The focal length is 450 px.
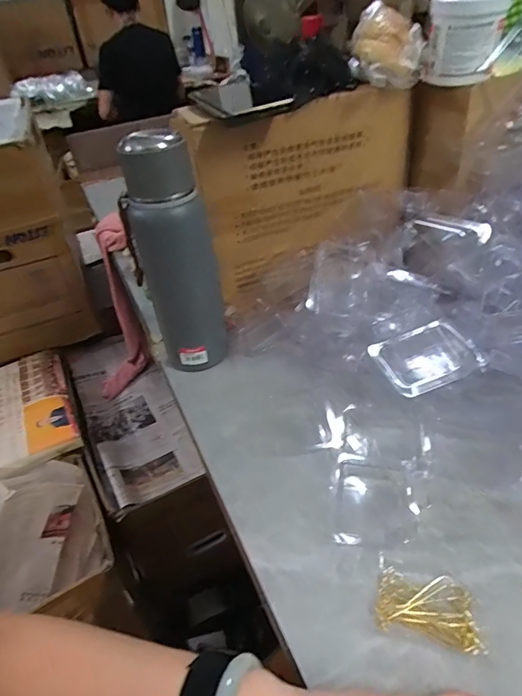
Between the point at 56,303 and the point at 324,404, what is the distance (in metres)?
0.836

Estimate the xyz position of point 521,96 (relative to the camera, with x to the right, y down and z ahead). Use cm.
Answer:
(31.0, -29.9, 53.6)

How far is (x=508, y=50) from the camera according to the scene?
500 mm

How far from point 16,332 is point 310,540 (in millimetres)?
992

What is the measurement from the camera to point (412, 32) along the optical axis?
0.501 metres

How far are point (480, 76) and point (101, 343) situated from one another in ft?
3.423

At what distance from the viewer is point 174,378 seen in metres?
0.565

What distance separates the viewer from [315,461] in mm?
455

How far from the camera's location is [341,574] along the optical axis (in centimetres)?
36.5

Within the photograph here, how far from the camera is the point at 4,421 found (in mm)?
960

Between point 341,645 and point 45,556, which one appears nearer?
point 341,645

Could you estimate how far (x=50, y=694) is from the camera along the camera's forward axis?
0.277m

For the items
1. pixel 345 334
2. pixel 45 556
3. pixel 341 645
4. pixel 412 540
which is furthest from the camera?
pixel 45 556

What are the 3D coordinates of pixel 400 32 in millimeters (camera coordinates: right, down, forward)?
(154, -350, 500)

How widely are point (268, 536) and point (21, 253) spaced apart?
892 millimetres

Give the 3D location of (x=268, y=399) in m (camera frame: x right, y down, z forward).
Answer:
(0.008, 0.061, 0.527)

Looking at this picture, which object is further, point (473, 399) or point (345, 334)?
point (345, 334)

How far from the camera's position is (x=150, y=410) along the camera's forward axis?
104.2 centimetres

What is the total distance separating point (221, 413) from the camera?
0.525 metres

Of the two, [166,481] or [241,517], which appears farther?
[166,481]

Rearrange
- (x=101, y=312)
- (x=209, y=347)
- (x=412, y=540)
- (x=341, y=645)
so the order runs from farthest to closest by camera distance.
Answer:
1. (x=101, y=312)
2. (x=209, y=347)
3. (x=412, y=540)
4. (x=341, y=645)

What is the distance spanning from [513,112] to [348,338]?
0.336 meters

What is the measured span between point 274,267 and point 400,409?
0.265m
